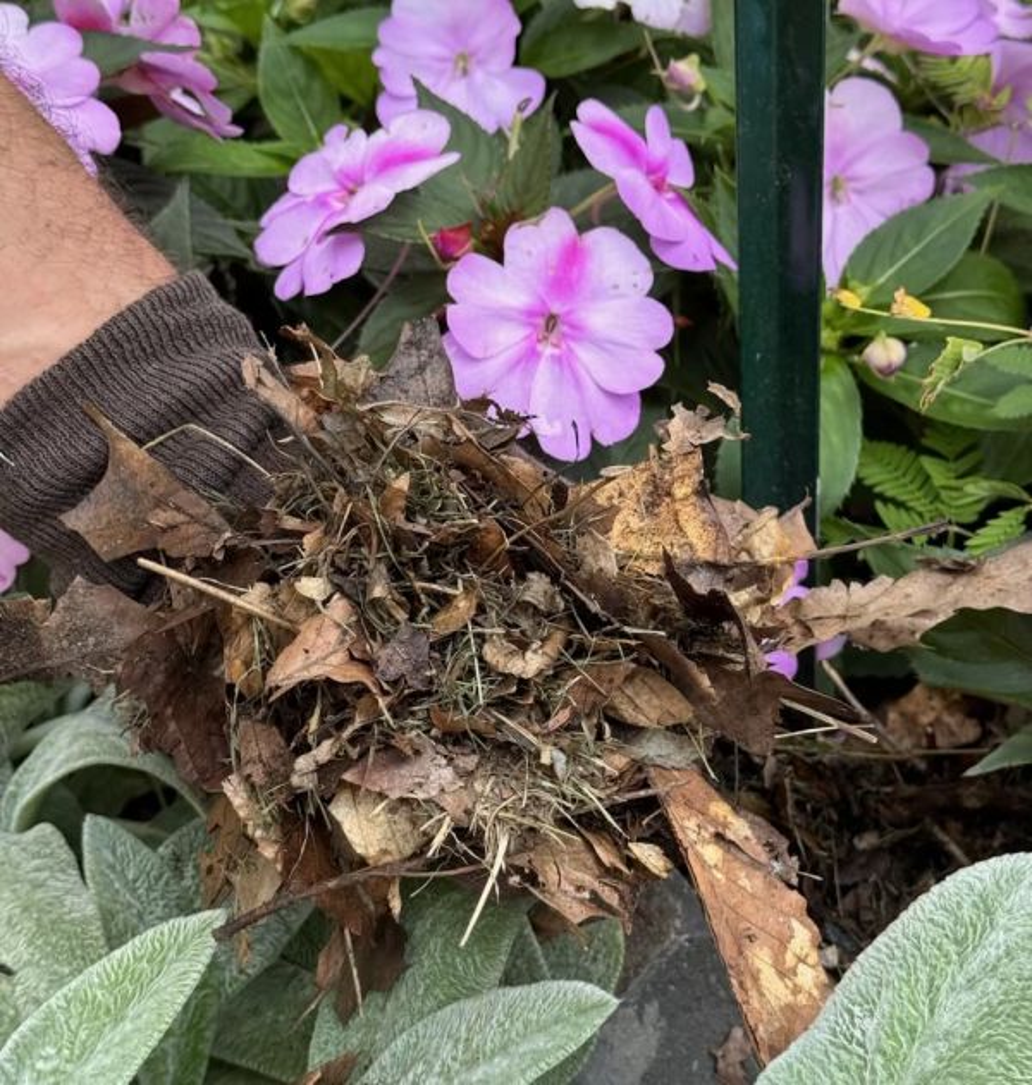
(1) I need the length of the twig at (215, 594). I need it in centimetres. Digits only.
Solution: 4
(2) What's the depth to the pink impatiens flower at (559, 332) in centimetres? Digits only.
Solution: 59
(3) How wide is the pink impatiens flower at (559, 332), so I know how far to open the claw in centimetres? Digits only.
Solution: 6
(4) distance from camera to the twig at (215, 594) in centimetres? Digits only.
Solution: 48
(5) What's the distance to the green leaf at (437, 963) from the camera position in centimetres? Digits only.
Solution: 53
